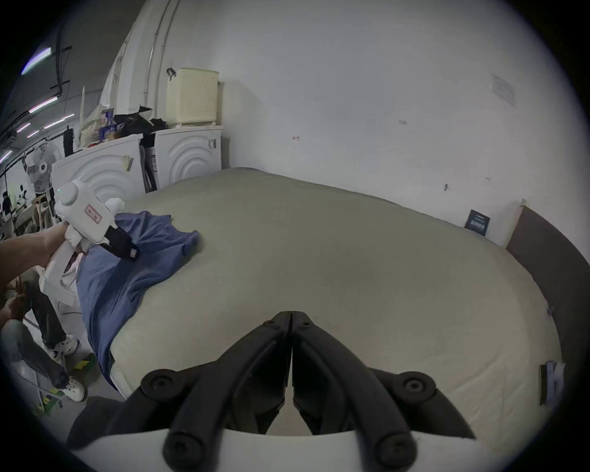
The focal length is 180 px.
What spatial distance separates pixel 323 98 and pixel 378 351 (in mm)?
1202

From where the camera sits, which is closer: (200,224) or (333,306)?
(333,306)

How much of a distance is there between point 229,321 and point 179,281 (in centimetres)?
14.7

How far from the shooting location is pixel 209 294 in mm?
291

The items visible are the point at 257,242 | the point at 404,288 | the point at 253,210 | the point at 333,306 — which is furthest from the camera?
the point at 253,210

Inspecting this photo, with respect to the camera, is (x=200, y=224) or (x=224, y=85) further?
(x=224, y=85)

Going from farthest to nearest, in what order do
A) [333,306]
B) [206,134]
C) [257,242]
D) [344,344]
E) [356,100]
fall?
[206,134] → [356,100] → [257,242] → [333,306] → [344,344]

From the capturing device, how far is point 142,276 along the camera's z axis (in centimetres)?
27.1

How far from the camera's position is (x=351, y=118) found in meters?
0.851

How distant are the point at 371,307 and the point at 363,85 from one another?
1105 mm

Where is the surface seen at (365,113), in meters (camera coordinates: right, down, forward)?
(0.400, -0.690, 0.803)

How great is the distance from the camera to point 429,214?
855 millimetres

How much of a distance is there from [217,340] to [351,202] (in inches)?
30.13

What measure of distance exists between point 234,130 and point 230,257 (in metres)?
1.299

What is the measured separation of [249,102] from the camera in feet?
3.534

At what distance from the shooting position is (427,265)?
0.420m

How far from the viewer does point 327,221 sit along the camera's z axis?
59.6cm

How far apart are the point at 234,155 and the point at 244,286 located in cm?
134.6

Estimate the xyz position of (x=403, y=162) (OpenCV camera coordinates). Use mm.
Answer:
(607, -409, 824)

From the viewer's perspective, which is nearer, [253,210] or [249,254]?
[249,254]

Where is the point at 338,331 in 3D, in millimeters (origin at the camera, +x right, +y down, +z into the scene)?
(70, 153, 254)

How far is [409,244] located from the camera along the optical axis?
1.692 feet

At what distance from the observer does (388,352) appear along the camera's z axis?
8.56 inches
